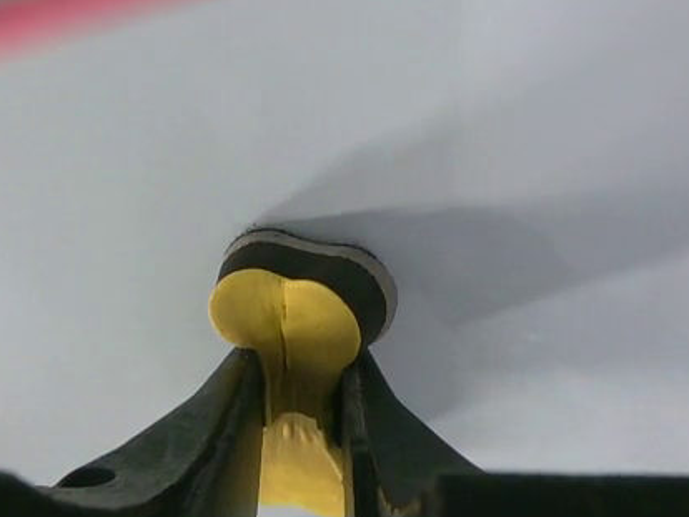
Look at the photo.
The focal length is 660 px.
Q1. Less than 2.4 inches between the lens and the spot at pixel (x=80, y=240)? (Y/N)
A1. N.

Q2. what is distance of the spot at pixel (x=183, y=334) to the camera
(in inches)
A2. 6.4 inches.

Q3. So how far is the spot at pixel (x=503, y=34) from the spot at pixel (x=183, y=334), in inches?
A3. 4.0 inches.

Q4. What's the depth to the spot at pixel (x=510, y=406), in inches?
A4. 6.2 inches.

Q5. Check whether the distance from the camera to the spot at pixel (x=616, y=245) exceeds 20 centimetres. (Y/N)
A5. N.

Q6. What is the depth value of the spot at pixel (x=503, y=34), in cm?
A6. 11.7 centimetres.

